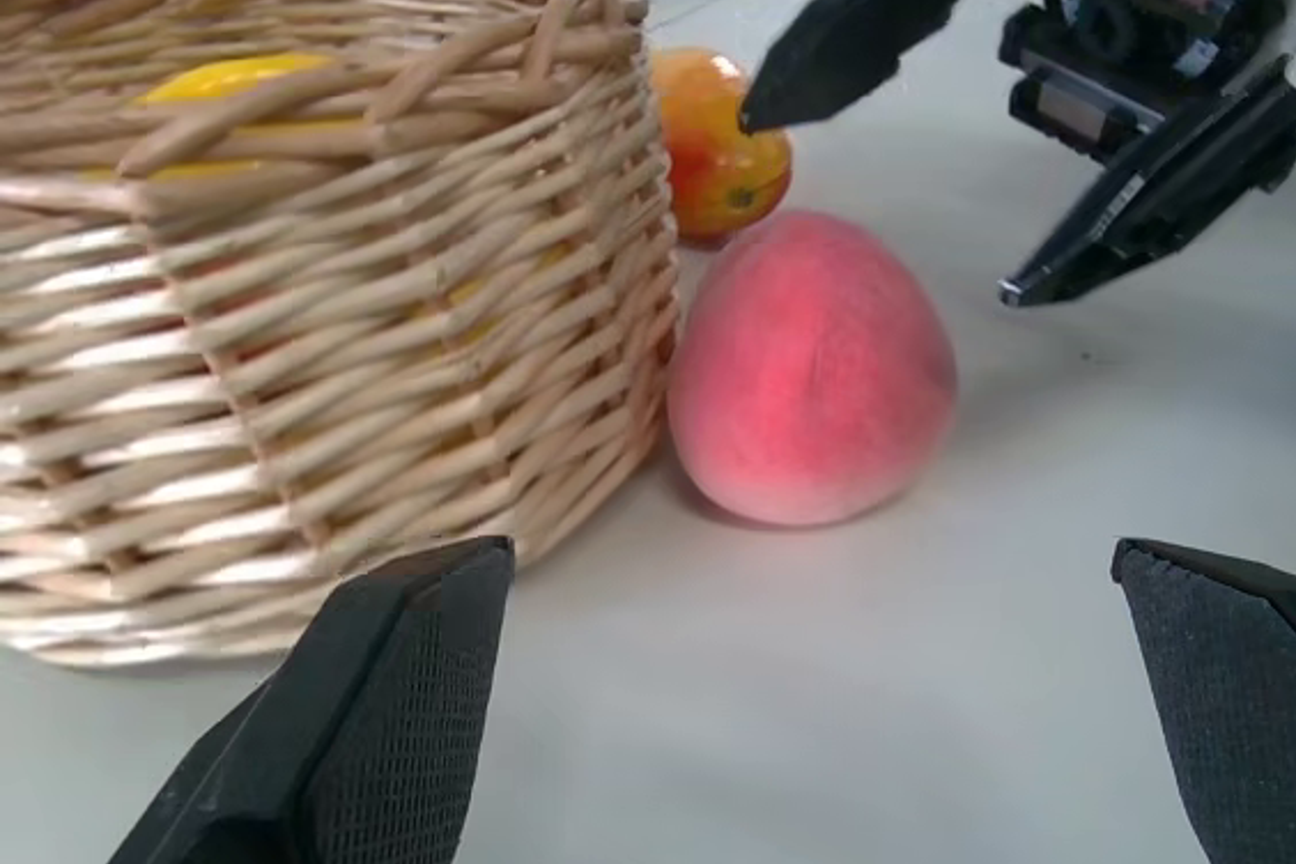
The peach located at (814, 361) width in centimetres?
6.4 centimetres
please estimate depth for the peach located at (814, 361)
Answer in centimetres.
19.5 centimetres
